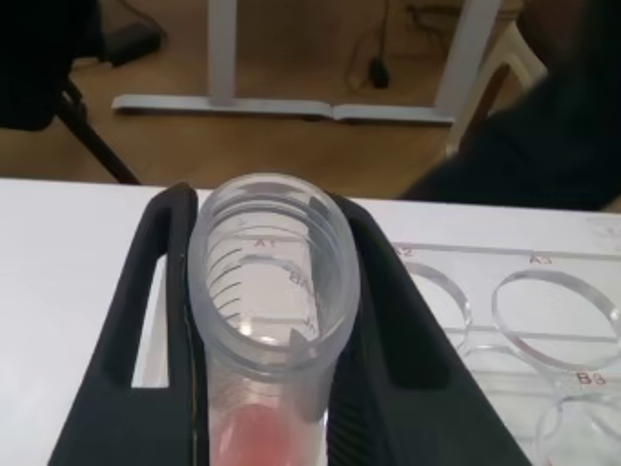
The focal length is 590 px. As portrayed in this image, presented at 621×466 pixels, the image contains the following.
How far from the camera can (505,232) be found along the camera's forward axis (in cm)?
28.0

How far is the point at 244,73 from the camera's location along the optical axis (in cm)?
176.3

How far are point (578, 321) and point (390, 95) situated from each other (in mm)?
1565

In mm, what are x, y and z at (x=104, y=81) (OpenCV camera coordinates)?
(-601, -447, 1659)

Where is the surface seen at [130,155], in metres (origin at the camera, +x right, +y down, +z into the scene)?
(-0.447, -0.192, 1.417)

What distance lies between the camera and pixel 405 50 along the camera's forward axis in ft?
6.42

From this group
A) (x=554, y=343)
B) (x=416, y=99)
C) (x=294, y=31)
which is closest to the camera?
(x=554, y=343)

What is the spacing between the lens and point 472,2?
4.650ft

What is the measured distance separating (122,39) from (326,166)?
30.81 inches

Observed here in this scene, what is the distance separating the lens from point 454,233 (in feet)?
0.91

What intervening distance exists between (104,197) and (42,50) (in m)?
0.64

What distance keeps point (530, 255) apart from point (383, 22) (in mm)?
1956

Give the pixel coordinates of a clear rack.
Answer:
(616, 355)

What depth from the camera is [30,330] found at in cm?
21.1

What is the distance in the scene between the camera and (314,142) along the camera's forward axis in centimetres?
153.6

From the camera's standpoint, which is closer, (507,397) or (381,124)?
(507,397)

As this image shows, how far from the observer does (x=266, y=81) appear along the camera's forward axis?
174.9 cm
